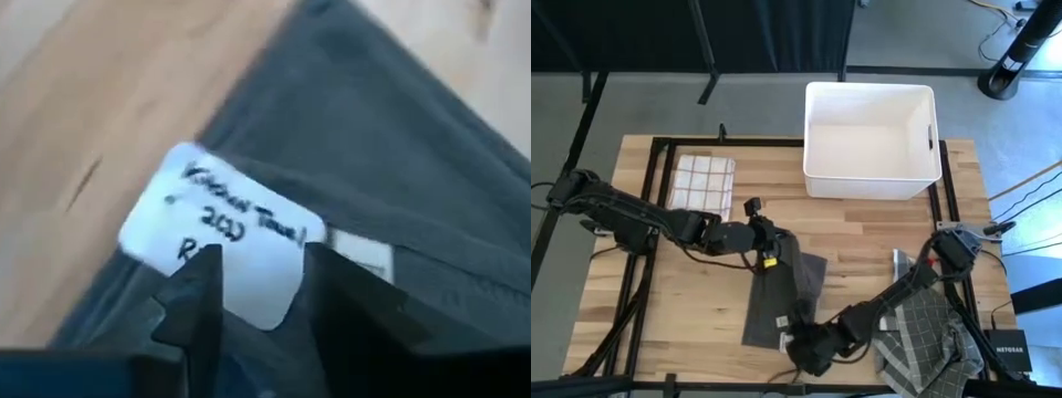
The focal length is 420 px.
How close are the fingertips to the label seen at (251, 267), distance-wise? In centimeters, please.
about 2.9 cm
